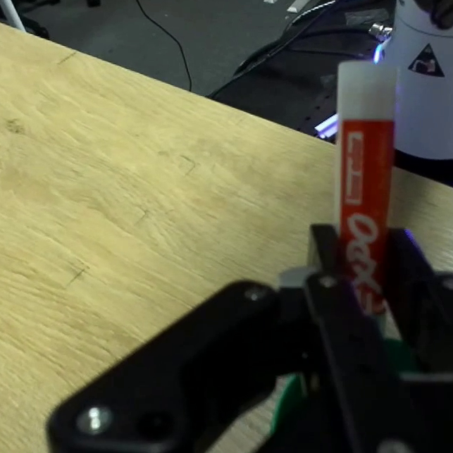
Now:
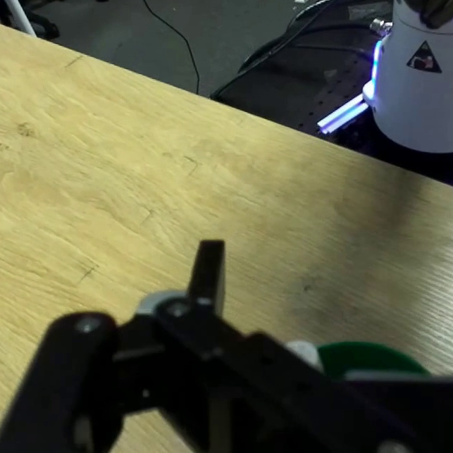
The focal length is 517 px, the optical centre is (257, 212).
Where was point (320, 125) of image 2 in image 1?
[318, 129]
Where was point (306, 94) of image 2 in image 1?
[303, 99]
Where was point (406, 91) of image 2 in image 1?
[407, 95]
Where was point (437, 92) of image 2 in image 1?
[439, 96]
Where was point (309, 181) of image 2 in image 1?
[311, 183]
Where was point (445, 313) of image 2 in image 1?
out of view
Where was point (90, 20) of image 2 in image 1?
[81, 25]
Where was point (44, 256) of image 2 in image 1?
[32, 257]
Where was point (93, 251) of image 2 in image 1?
[84, 252]
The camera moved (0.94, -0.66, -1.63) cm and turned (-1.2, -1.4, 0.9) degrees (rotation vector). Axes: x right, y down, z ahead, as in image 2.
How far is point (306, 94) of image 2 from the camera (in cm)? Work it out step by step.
In image 1: (303, 99)
Lens distortion: small
Without the rotation = (303, 99) rotated by (1.2, 1.4, -0.9) degrees = (314, 86)
Parallax in x = 314 − 306 = 8 px, too small to triangulate
Depth by eye ≈ 70.5 cm
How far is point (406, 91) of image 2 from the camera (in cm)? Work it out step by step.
In image 1: (407, 95)
Lens distortion: small
Without the rotation = (407, 95) rotated by (1.2, 1.4, -0.9) degrees = (420, 80)
Parallax in x = 420 − 406 = 14 px
Pixels from centre = 420 − 257 = 163 px
Depth = (focal length × move right − pixels from centre × move ahead) / parallax = (517 × 0.94 − 163 × (-1.63)) / 14 = (485.98 − (-265.69)) / 14 = 751.67 / 14 = 53.7 cm
